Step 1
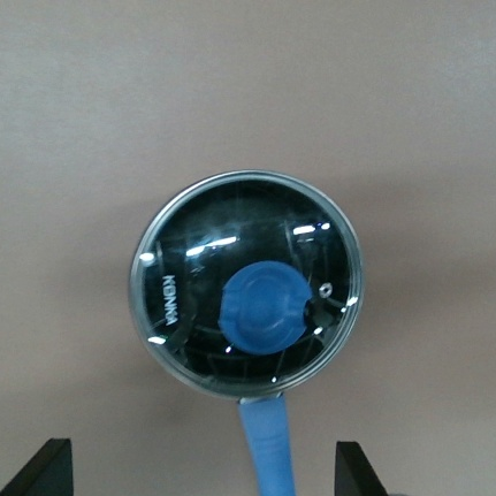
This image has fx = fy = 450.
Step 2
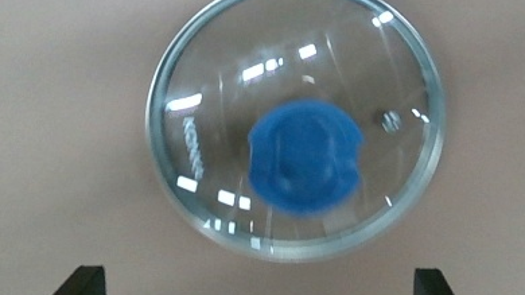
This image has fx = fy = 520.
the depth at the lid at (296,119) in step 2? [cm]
Around 25 centimeters.
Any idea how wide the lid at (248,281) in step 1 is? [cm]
I'd say 17 centimeters.
